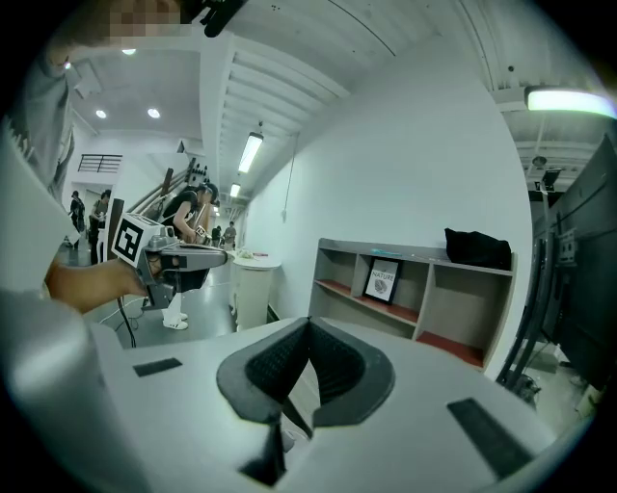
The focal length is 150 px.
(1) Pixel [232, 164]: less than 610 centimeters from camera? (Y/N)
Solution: Y.
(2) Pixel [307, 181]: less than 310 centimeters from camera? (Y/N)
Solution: Y.
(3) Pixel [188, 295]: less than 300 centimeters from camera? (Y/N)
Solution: Y.
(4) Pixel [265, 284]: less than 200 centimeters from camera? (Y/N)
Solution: Y.
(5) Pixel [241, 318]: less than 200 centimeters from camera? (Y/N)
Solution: Y.
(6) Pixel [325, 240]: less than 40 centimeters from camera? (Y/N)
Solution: N.
